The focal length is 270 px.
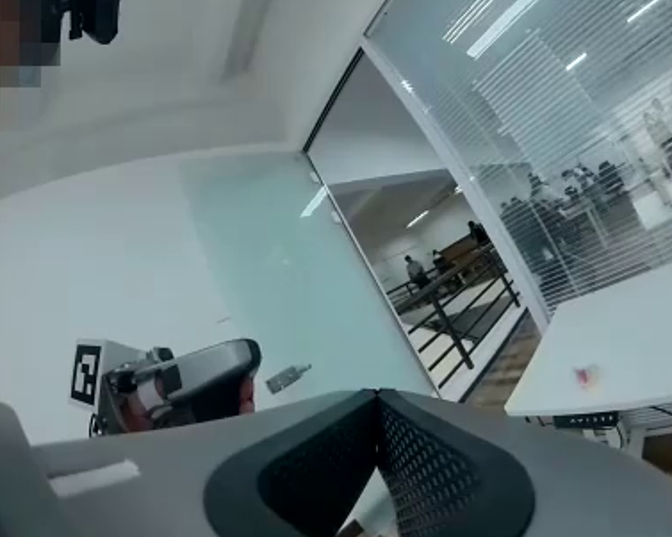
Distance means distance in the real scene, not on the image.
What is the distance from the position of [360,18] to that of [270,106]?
1132 mm

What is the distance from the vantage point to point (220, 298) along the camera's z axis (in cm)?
132.1

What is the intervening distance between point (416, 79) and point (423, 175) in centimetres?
183.7

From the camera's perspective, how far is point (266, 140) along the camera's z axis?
192.4cm

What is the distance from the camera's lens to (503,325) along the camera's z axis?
2.566m

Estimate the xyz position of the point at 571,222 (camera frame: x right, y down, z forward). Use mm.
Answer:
(832, -163, 728)

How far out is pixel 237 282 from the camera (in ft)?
4.551

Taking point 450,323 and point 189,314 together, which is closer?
point 189,314

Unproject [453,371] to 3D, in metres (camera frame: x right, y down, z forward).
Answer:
(1.038, 0.953, 2.193)

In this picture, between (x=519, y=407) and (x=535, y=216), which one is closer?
(x=519, y=407)

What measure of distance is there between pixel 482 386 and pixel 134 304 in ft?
8.033

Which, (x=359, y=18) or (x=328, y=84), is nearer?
(x=359, y=18)

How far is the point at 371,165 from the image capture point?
235.0 cm

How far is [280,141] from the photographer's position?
1.888 m

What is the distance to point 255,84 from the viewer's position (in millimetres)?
2078

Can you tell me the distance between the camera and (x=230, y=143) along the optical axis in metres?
1.806

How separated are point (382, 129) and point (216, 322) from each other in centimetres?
189.3

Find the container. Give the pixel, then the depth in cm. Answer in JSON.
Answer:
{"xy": [581, 379], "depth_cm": 38.5}
